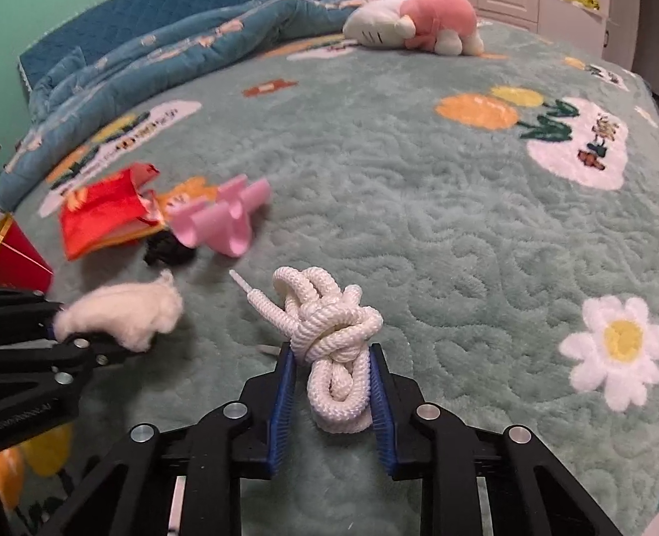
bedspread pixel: <453, 247>
